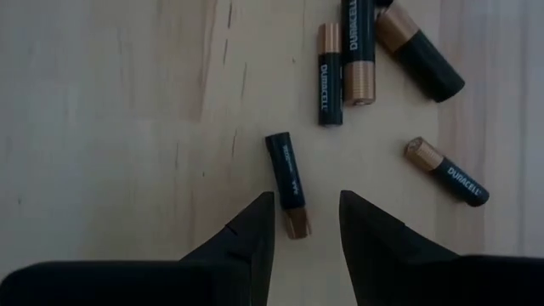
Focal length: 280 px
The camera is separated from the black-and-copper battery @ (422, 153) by 12.0 cm.
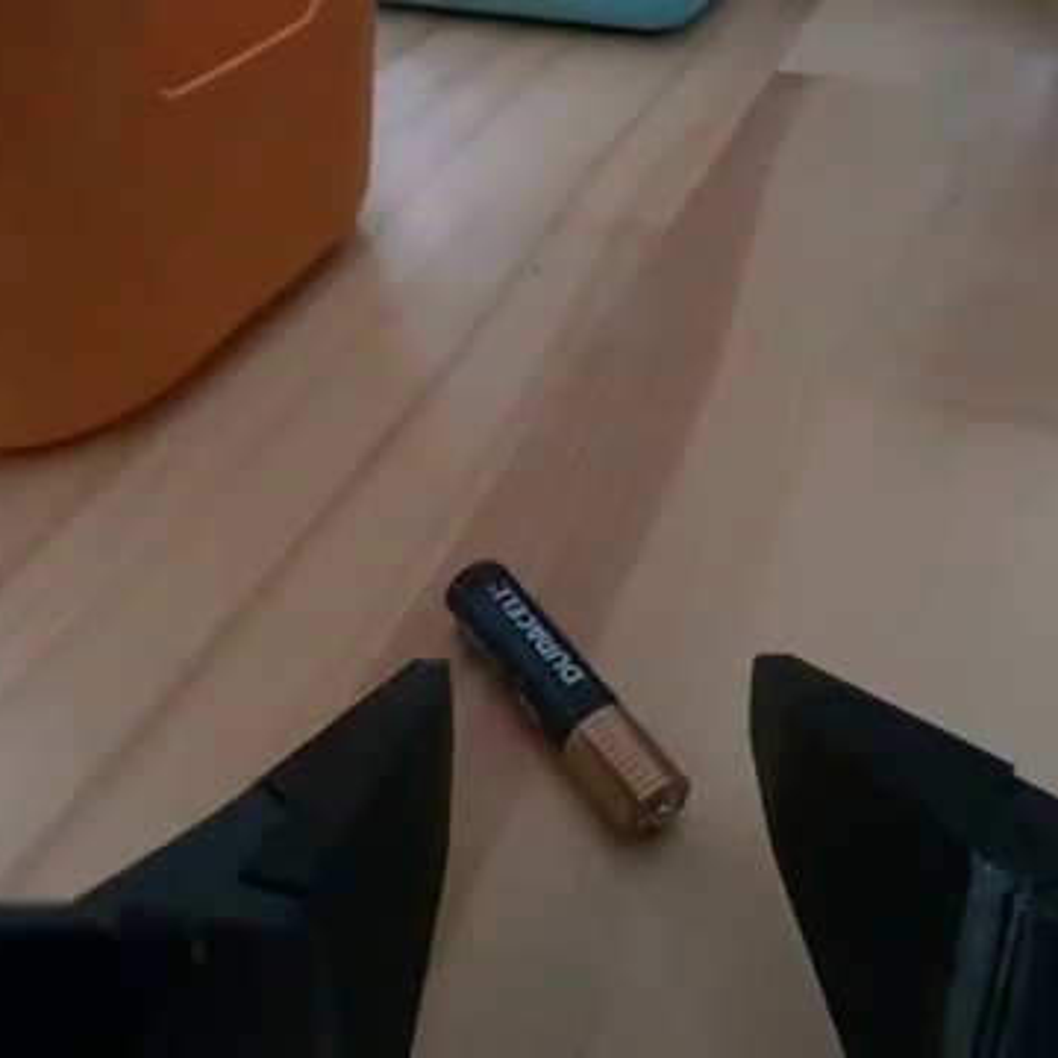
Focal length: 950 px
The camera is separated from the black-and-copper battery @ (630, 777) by 11.2 cm.
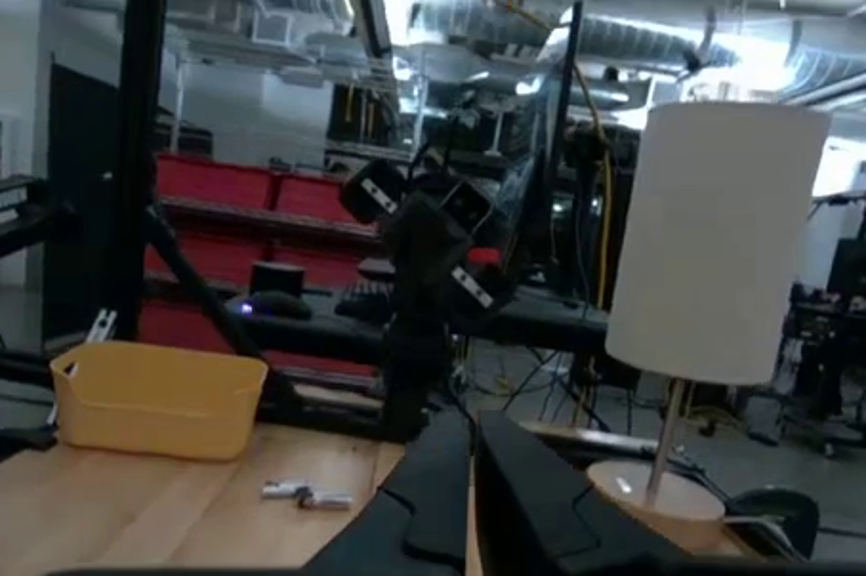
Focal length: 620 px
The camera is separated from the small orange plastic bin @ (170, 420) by 59.2 cm.
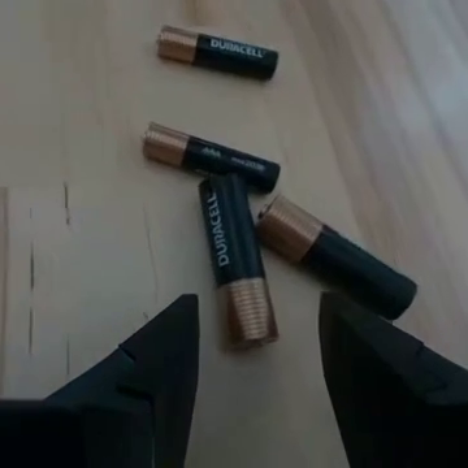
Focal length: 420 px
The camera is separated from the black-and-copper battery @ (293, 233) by 12.0 cm.
